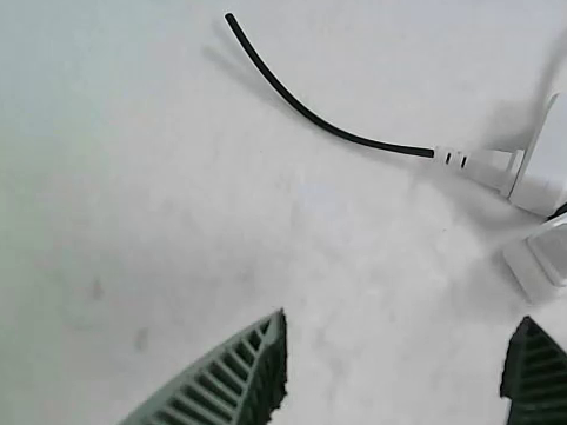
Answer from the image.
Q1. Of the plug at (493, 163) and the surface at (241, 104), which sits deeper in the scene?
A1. surface at (241, 104)

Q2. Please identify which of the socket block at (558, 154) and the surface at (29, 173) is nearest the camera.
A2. socket block at (558, 154)

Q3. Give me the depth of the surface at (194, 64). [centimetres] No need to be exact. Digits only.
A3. 29

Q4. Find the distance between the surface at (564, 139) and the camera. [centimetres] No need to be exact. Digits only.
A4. 22

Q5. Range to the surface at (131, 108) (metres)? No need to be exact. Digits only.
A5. 0.28

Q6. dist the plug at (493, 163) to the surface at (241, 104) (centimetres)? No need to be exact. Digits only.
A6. 13

